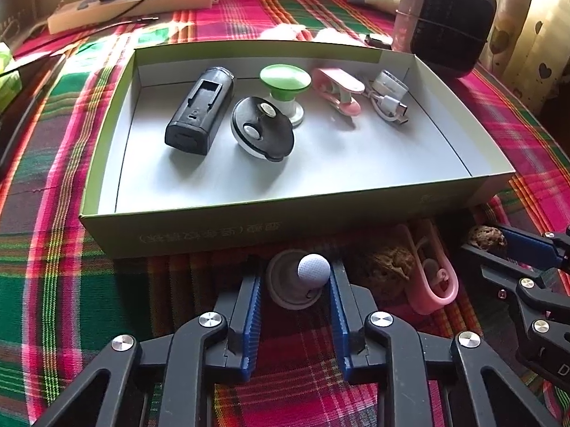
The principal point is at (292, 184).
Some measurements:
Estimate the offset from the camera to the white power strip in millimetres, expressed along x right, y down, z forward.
(-221, -242, 287)
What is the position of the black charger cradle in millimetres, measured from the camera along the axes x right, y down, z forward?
(-54, -46, 156)
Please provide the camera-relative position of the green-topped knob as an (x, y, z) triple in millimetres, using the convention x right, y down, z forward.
(-5, -60, 166)
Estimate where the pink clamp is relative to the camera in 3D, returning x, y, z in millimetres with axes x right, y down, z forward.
(33, -73, 203)
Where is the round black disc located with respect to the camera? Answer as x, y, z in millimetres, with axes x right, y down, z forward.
(-17, -33, 156)
